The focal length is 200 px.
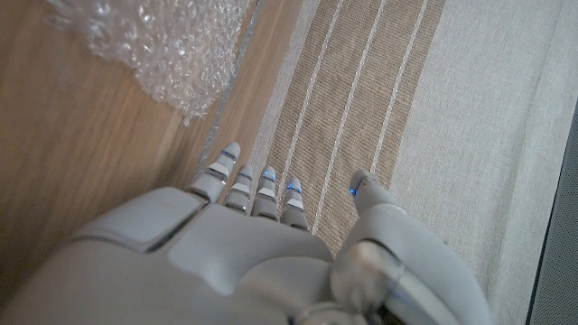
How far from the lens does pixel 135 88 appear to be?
11.6cm

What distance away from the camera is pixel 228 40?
0.197 meters

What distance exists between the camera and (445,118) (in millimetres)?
541

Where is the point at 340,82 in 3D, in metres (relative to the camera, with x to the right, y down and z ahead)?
(0.128, -0.212, 0.529)

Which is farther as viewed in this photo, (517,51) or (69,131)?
(517,51)

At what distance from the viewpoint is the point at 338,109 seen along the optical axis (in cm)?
52.5

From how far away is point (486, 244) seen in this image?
1.736 feet

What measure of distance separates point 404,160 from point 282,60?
394mm

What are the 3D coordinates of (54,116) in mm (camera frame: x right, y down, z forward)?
(-98, -20, 83)

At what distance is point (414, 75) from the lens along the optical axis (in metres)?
0.542

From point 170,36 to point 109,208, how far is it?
4.17 inches

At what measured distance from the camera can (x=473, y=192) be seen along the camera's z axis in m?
0.534

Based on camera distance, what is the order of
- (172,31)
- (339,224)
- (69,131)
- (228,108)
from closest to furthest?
(69,131), (172,31), (228,108), (339,224)

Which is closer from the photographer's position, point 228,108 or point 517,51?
point 228,108

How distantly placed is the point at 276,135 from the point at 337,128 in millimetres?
158

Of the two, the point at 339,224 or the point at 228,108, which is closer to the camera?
the point at 228,108

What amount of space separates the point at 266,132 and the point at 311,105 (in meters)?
0.132

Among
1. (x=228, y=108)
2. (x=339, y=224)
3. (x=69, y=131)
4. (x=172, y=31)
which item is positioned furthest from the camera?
(x=339, y=224)

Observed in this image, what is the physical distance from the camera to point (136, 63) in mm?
107

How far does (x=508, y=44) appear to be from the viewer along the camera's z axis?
22.28 inches

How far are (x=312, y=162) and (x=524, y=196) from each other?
58.4 cm

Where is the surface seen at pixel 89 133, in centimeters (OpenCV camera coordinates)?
(-10.0, -1.7, 9.9)

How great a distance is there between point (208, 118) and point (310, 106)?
35.2 centimetres
